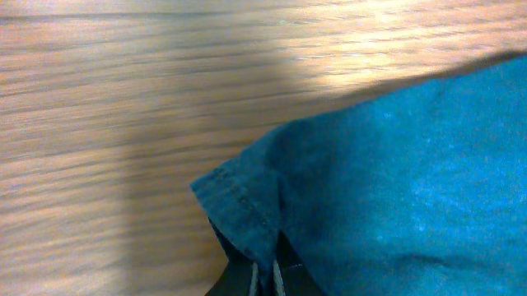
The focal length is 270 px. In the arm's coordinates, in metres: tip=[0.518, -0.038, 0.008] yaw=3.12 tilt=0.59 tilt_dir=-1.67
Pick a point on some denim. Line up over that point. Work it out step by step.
Denim: pixel (384, 180)
Where the gripper would land: (261, 235)
Gap right in the picture ~ 0.050 m
Gap up in the picture ~ 0.023 m
Picture right, in the arm's axes = (cos(yaw), sin(yaw)) = (cos(3.12), sin(3.12)) = (-1.000, 0.022)
Picture up, in the arm's axes = (-sin(yaw), cos(yaw)) = (-0.022, -1.000)
Move = gap right * picture right + gap up * picture up = 0.050 * (-1.000, 0.022) + 0.023 * (-0.022, -1.000) = (-0.051, -0.022) m
Target = tip + move = (0.518, -0.038) + (-0.051, -0.022) = (0.467, -0.060) m
Length of the move = sqrt((-0.051)**2 + (-0.022)**2) = 0.056 m
Lined up before moving (within 0.02 m)? 0.056 >= 0.02, so no
